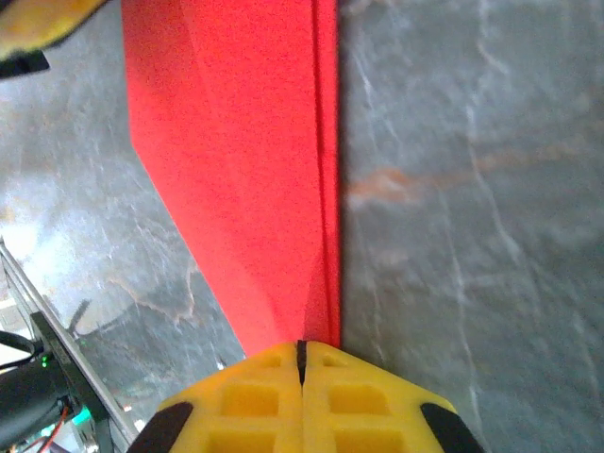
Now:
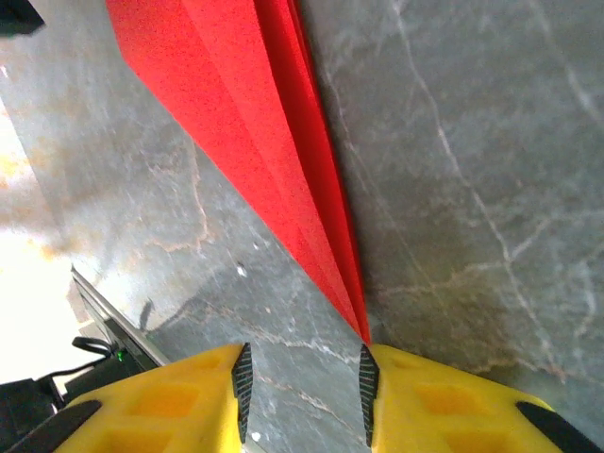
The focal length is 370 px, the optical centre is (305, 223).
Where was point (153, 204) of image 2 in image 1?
[130, 254]
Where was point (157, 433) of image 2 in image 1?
on the gripper
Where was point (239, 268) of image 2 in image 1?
[216, 361]
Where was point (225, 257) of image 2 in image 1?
[203, 343]
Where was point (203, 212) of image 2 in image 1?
[189, 296]
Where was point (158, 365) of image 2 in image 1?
[86, 379]
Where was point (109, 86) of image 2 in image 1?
[110, 131]
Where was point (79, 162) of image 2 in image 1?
[45, 164]
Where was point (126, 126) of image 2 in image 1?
[119, 175]
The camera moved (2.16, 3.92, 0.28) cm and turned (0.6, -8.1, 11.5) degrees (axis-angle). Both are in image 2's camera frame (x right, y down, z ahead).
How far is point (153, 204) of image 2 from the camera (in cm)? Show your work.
Same point in image 1: (130, 254)
Lens distortion: small
Without the rotation = (130, 254) rotated by (-0.6, 8.1, -11.5) degrees = (199, 284)
Parallax in y = 284 − 204 = 80 px
Pixels from centre = 284 − 223 = 61 px
Depth = (focal length × move down − pixels from centre × move ahead) ÷ parallax = (370 × 3.92 − 61 × 0.28) ÷ 80 = (1450.4 − 17.08) ÷ 80 = 1433.32 ÷ 80 = 17.9 cm
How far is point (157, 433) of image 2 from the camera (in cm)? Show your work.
Same point in image 1: it moves with the camera, so can't triangulate
Estimated depth ≈ 5.8 cm
